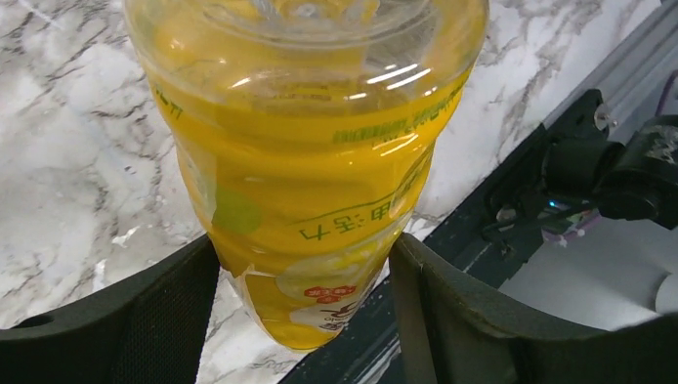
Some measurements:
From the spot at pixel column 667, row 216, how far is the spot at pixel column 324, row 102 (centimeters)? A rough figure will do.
Somewhere around 40cm.

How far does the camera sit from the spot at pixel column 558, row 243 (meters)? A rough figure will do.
That's 0.51m.

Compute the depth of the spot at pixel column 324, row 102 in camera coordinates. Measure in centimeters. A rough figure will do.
The spot at pixel column 324, row 102 sits about 6cm away.

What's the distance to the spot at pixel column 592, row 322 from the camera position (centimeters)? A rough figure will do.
About 60cm from the camera.

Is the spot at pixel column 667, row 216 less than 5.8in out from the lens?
No.

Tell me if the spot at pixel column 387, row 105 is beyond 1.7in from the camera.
Yes.

